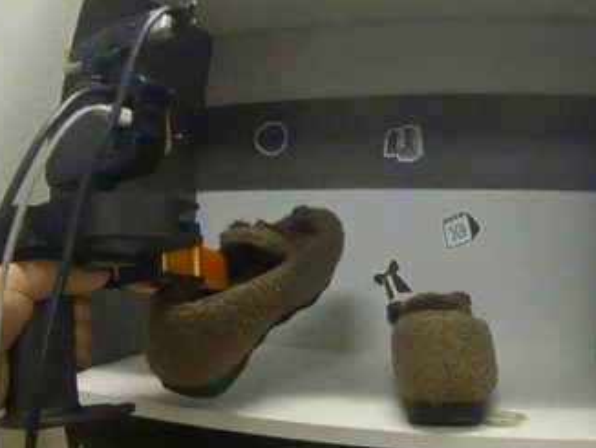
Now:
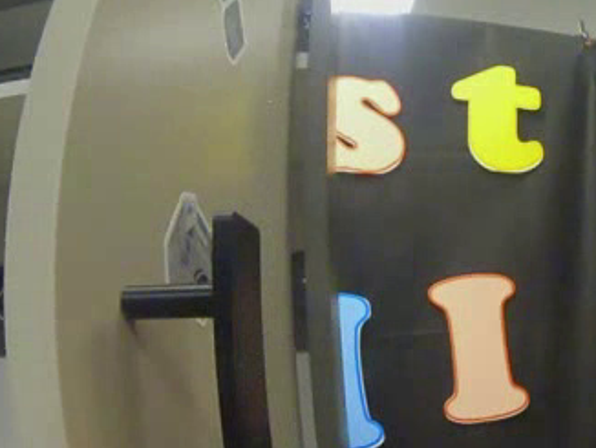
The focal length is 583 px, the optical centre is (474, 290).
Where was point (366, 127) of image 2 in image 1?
out of view
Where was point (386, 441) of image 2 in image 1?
out of view
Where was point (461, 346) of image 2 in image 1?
out of view
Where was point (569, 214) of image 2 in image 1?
out of view
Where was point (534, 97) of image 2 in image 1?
out of view
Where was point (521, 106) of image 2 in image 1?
out of view
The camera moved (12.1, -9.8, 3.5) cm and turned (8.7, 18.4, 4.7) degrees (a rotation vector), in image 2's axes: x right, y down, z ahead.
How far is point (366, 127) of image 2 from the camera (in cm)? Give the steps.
Same point in image 1: out of view, so can't triangulate
Estimated depth ≈ 114.8 cm
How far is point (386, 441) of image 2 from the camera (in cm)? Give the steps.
Same point in image 1: out of view, so can't triangulate
Estimated depth ≈ 106.4 cm
